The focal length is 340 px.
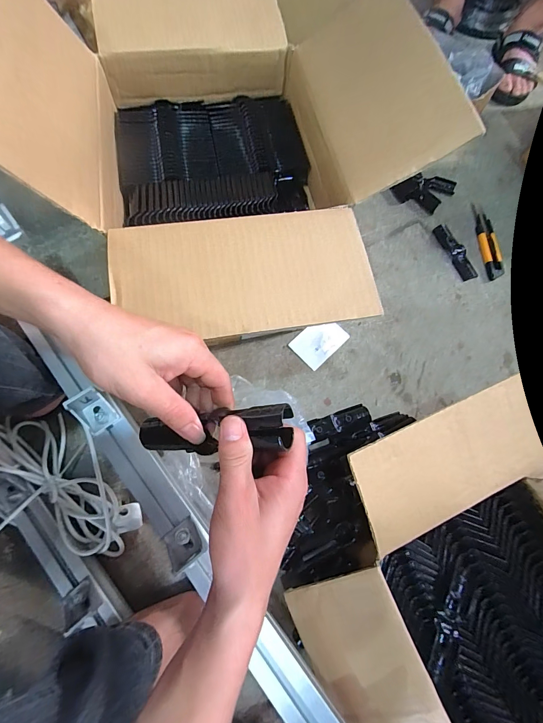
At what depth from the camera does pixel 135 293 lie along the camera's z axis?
1.065 ft

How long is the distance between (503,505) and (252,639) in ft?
1.39

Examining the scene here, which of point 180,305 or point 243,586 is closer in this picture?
point 243,586

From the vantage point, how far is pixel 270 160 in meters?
0.49

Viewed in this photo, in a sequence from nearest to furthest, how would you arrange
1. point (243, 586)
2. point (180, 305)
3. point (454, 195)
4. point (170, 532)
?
point (243, 586) → point (180, 305) → point (170, 532) → point (454, 195)

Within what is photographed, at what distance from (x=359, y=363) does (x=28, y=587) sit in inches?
23.81

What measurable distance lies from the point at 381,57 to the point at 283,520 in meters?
0.54

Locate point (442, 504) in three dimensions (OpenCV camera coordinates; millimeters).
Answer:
(201, 169, 397)

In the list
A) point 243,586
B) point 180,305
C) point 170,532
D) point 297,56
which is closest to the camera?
point 243,586

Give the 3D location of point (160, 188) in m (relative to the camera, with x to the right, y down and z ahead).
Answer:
(-0.151, -0.236, 0.460)

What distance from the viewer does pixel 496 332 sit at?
0.64 metres

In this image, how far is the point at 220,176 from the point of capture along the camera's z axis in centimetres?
47.4

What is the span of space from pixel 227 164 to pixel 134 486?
0.45 m

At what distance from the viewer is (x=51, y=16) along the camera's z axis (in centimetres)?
39.6

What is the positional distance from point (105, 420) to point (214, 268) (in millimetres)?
224

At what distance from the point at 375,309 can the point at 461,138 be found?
18.7cm

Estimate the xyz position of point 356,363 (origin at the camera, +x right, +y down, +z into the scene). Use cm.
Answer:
(15.3, 0.3, 61.0)

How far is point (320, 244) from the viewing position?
0.36 metres

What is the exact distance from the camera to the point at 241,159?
484mm

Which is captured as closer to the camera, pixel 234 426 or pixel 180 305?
pixel 234 426

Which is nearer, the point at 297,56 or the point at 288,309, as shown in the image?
the point at 288,309

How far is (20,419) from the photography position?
52.3cm

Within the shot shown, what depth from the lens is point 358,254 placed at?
359mm
